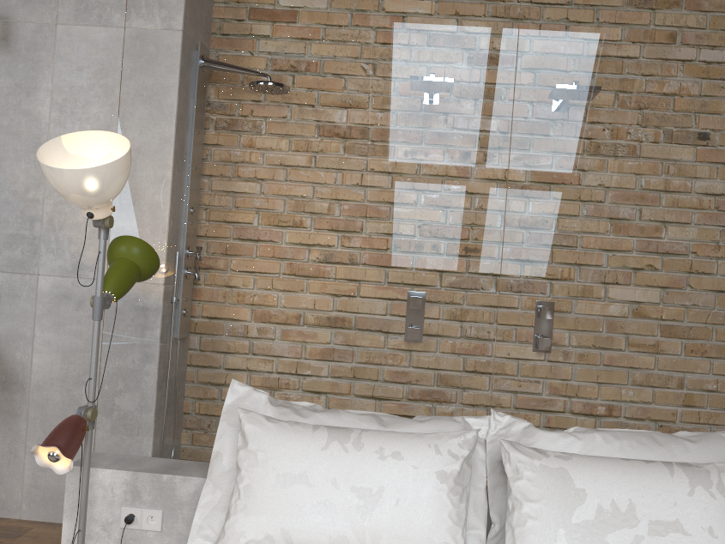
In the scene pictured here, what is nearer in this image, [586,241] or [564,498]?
[564,498]

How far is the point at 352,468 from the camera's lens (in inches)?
83.2

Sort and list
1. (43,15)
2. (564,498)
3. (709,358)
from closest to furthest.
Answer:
(564,498) → (709,358) → (43,15)

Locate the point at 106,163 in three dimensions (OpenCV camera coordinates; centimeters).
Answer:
(-79, -34, 237)

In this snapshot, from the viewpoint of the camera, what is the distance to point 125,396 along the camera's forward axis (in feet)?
9.03

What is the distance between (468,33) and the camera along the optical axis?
2679 millimetres

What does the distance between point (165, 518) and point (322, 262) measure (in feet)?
3.32

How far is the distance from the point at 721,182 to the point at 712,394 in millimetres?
730

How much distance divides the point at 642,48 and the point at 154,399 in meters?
2.12

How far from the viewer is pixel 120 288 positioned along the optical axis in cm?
247

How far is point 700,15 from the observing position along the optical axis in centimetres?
262

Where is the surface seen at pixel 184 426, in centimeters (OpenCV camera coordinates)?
(-64, 55, 274)

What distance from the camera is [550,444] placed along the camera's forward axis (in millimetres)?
2313

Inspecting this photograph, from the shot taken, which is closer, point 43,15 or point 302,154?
point 302,154

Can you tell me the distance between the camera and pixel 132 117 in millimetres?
2768

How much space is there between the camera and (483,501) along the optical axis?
232 cm

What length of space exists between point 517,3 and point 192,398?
1811 millimetres

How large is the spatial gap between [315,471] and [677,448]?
43.7 inches

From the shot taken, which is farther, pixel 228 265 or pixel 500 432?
pixel 228 265

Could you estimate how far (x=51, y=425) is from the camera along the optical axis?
343 cm

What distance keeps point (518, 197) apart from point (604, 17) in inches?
27.2

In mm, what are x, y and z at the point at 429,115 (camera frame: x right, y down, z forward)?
(236, -552, 2686)

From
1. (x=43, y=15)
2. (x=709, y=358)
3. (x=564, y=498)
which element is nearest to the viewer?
(x=564, y=498)
